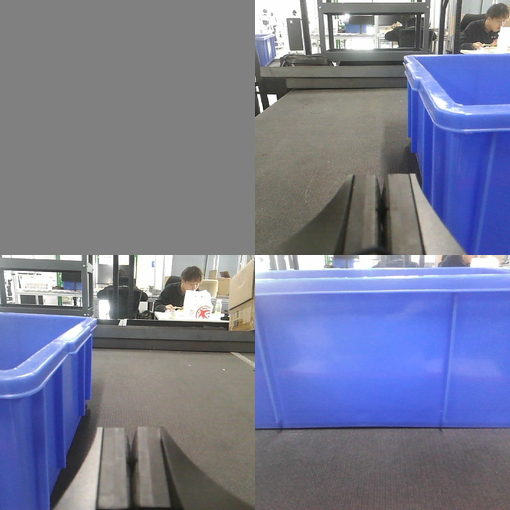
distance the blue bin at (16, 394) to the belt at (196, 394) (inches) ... 19.2
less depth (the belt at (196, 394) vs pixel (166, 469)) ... pixel (166, 469)
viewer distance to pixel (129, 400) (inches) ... 22.0
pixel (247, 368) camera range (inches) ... 31.3
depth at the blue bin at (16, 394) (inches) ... 7.0
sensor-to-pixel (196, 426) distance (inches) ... 18.4
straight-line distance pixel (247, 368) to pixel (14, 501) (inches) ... 29.3
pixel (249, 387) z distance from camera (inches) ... 25.8
